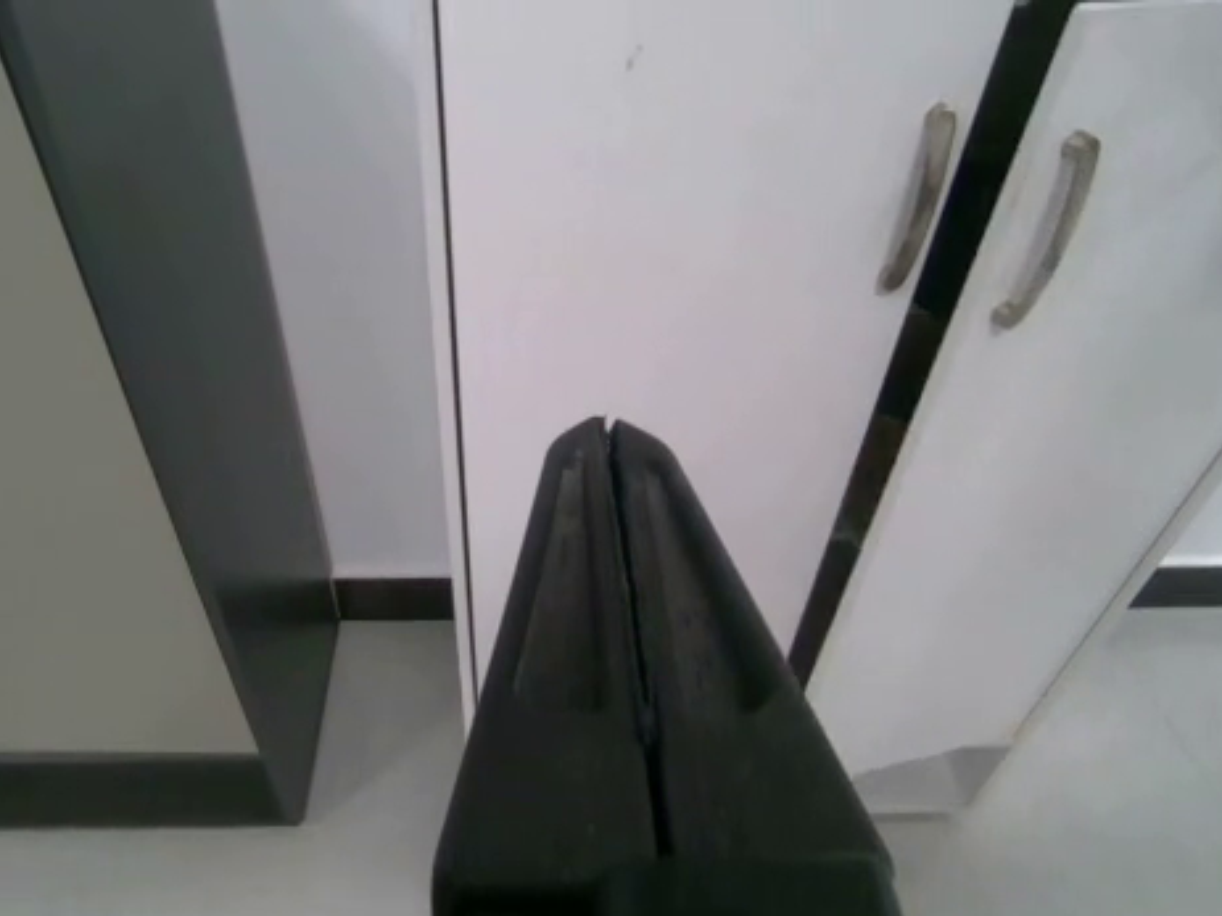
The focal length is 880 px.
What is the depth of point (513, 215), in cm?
41.6
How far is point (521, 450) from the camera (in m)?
0.52
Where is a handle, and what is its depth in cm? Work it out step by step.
Pixel: (943, 120)
Edge pixels: (894, 290), (946, 107)
Apparent size = √((946 - 894)² + (290 - 107)²) = 190 px
True size ≈ 8.8 cm
Depth = focal length × true size / apparent size = 880 × 8.8 / 190 = 40.8 cm
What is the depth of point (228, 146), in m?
0.64
